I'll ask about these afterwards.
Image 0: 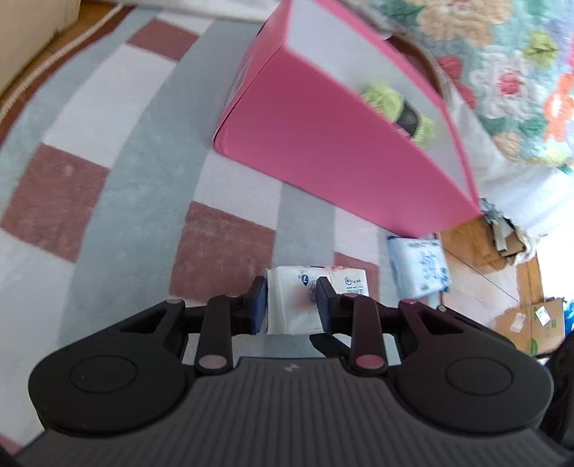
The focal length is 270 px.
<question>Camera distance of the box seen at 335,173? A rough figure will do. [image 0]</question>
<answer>221 millimeters</answer>
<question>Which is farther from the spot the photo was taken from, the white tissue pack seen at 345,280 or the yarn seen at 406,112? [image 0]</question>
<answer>the yarn</answer>
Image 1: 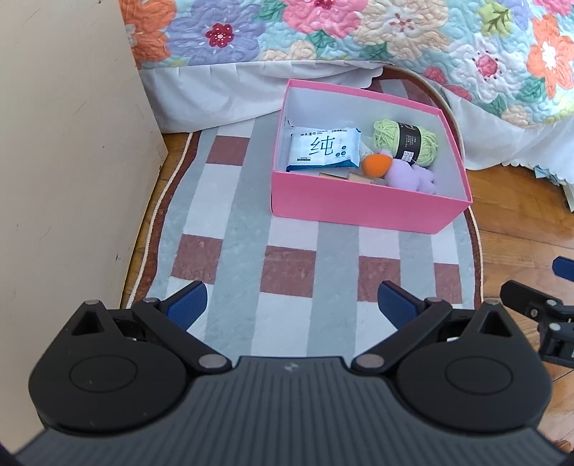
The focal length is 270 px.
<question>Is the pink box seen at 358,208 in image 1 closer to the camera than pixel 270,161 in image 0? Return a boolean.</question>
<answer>false</answer>
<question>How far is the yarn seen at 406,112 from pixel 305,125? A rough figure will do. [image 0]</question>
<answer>215 millimeters</answer>
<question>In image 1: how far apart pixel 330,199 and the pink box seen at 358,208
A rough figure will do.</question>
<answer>45 millimeters</answer>
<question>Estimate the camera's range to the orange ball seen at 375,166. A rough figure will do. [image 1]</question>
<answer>403 millimeters</answer>
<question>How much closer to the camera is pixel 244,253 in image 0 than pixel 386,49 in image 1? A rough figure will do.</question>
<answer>177 millimeters</answer>
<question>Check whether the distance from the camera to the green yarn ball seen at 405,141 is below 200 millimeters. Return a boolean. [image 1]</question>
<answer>false</answer>
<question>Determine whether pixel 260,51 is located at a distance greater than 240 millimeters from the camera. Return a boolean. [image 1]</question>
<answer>true</answer>
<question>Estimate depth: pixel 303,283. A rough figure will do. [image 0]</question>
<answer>155 millimeters</answer>
